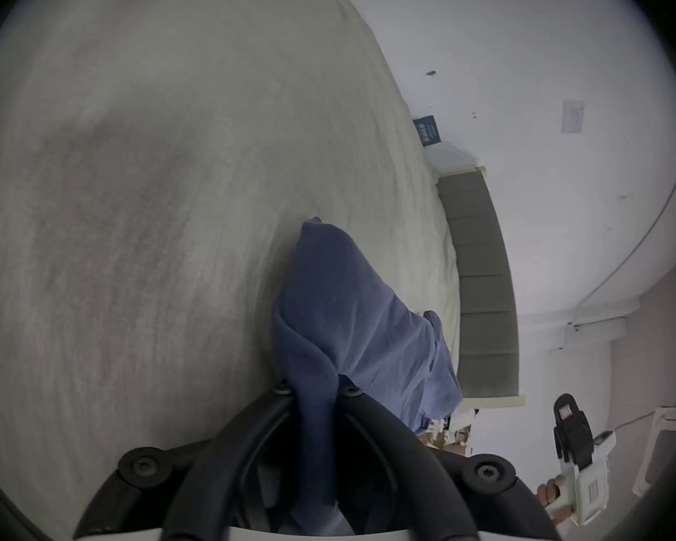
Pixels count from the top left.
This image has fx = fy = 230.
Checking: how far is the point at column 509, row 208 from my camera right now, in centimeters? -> I'd estimate 136.9 centimeters.
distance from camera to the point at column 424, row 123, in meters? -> 0.969 meters.
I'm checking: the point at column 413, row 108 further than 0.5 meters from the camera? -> yes
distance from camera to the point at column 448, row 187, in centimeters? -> Depth: 110.8 centimeters.
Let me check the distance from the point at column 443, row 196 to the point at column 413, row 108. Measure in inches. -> Looks like 18.5 inches.
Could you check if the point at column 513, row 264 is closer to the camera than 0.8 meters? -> no
